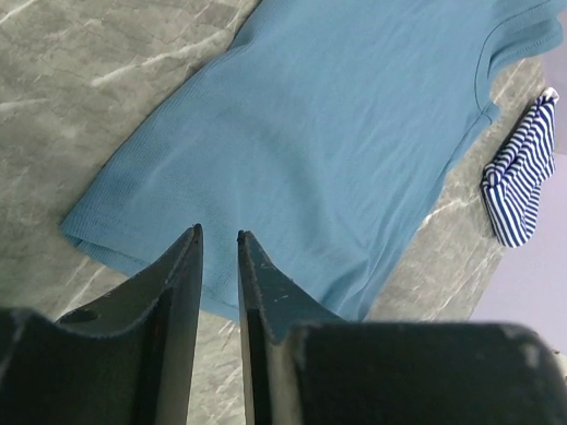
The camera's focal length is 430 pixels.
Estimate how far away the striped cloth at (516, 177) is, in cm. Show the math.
True size: about 22.2 cm
Endpoints: (497, 237), (544, 90)
Apparent size = sqrt((544 - 497)^2 + (237 - 90)^2) = 154 px
Distance = focal length * true size / apparent size = 430 * 22.2 / 154 = 62.0 cm
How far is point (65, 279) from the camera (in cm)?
23.5
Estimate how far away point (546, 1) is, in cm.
45.3
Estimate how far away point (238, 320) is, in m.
0.332
